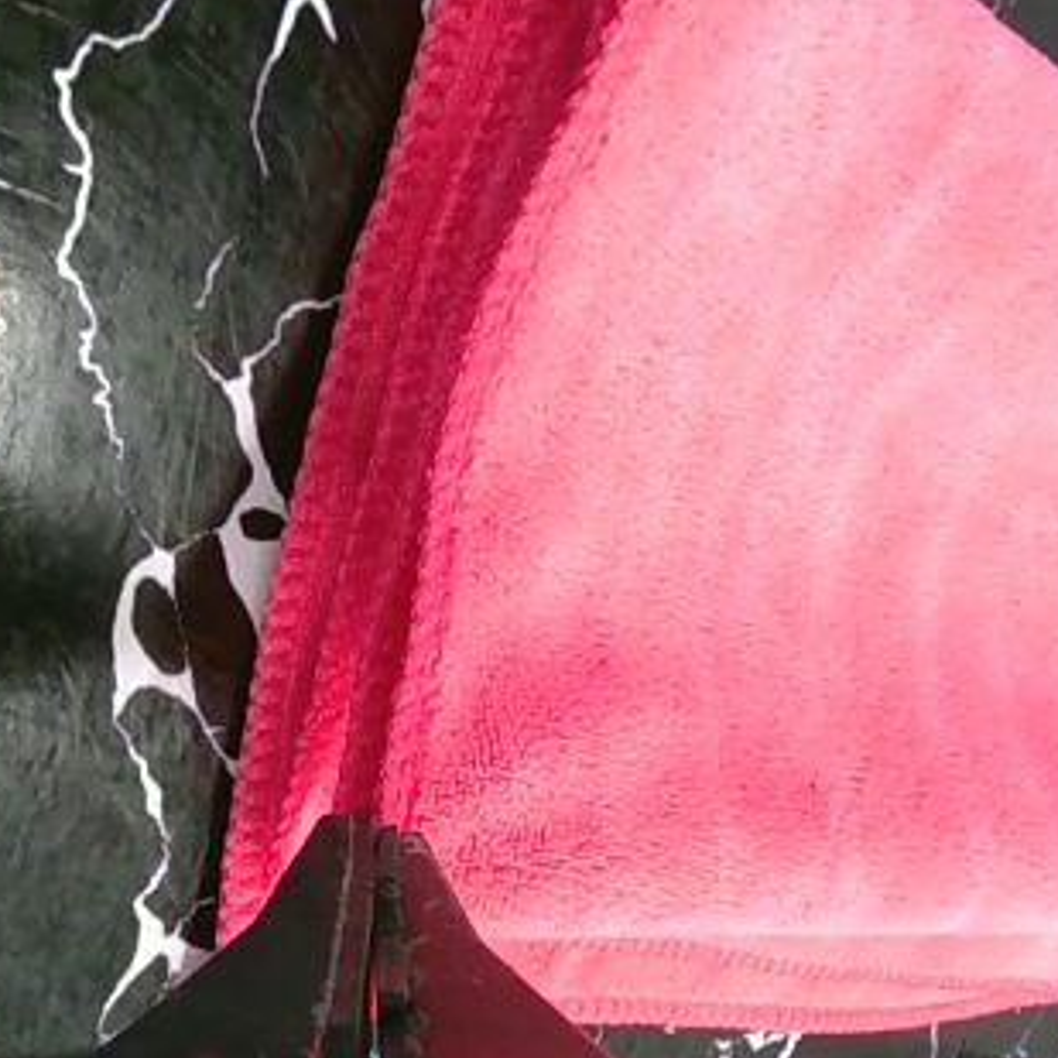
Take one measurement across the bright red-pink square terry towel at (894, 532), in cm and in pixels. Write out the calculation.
Actual size ≈ 17.8 cm
Edge pixels: (779, 1026), (1010, 36)
Size in the image = √((1010 − 779)² + (1026 − 36)²) = 1017 px
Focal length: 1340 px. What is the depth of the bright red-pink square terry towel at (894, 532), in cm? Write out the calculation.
Distance = focal length × actual size / size in the image = 1340 × 17.8 / 1017 = 23.5 cm
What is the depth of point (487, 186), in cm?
16.6
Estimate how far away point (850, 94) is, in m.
0.185
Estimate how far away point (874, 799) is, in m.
0.219
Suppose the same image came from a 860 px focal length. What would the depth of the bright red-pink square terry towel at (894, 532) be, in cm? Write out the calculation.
Distance = focal length × actual size / size in the image = 860 × 17.8 / 1017 = 15.1 cm
